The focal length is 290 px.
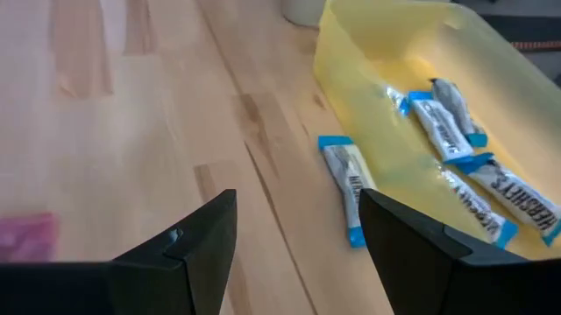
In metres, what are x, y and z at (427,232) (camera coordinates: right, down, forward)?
(0.037, 0.019, 0.071)

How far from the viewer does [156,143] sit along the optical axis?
0.210 m

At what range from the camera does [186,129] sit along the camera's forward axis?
222mm

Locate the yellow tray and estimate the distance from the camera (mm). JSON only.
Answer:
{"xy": [412, 52], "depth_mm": 342}

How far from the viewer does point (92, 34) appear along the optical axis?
258 mm

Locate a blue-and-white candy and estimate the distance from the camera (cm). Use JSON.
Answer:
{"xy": [344, 187], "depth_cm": 20.9}

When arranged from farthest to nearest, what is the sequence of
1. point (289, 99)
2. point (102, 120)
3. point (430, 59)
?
point (430, 59)
point (289, 99)
point (102, 120)

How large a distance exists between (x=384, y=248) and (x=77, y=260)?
6.43 inches

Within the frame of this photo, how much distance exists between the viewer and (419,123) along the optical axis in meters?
0.279

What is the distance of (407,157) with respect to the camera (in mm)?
187

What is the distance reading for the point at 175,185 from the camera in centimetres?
19.5

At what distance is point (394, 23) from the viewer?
0.296 metres

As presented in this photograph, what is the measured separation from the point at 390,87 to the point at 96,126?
27.5cm

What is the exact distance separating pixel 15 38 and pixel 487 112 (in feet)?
1.485

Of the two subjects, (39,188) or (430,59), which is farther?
(430,59)

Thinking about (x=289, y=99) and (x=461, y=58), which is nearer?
(x=289, y=99)

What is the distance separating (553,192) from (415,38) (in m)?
0.204

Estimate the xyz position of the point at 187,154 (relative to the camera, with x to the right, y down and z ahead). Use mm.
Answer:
(-67, -1, 210)

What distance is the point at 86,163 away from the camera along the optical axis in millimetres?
190
